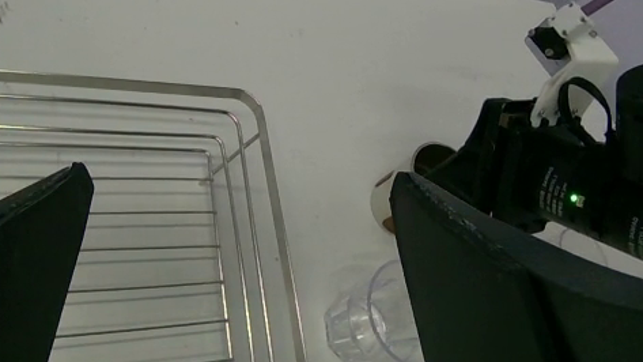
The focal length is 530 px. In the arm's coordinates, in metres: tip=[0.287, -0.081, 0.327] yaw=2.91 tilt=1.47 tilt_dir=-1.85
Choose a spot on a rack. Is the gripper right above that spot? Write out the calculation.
Rack: at (178, 344)
Spot straight below the gripper: (91, 355)
Error right in the image ~ 0.065 m
Error up in the image ~ 0.013 m
Image right, in the arm's axes = (cos(yaw), sin(yaw)) = (cos(2.91), sin(2.91)) = (-0.973, 0.230)
Image up, in the arm's axes = (-sin(yaw), cos(yaw)) = (-0.230, -0.973)
Move = error right * image right + error up * image up = 0.065 * (-0.973, 0.230) + 0.013 * (-0.230, -0.973) = (-0.066, 0.002) m
Goal = tip + move = (0.287, -0.081) + (-0.066, 0.002) = (0.221, -0.079) m
Length of the move = sqrt((-0.066)**2 + 0.002**2) = 0.066 m
Lined up (within 0.02 m)? 0.066 >= 0.02, so no
